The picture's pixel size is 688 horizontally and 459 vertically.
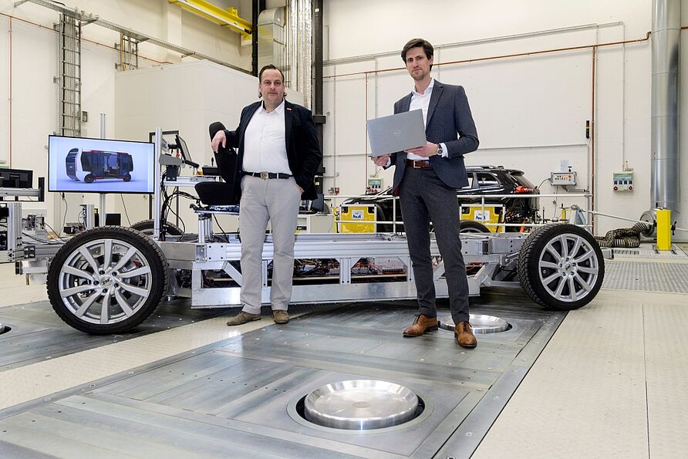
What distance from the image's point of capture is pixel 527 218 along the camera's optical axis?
8398 mm

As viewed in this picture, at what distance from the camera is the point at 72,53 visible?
403 inches

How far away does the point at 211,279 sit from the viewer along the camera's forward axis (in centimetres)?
366

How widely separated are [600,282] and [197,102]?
8.89 m

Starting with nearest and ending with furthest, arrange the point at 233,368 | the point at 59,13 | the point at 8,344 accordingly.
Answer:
the point at 233,368
the point at 8,344
the point at 59,13

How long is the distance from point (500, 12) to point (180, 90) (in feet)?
24.7

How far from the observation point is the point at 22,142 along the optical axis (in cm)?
941

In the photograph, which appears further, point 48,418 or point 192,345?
point 192,345

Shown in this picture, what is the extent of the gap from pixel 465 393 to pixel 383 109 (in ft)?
40.8

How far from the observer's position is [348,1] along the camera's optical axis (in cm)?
1434

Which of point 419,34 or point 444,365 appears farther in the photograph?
point 419,34

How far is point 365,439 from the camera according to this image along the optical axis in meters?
1.62

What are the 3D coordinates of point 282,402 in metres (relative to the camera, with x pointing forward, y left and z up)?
(1.92, 0.22, -0.62)

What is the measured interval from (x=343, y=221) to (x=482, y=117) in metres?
5.75

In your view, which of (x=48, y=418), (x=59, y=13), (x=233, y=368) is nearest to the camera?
(x=48, y=418)

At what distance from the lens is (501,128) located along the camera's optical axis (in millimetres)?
12523

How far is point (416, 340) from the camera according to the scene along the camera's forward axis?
2826mm

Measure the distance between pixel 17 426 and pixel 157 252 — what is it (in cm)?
143

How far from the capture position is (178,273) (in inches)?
145

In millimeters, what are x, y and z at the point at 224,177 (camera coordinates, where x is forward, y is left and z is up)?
(3680, 818, 353)

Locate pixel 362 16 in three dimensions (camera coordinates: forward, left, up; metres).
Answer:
(14.16, -0.48, 5.59)

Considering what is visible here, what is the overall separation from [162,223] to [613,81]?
11.0m
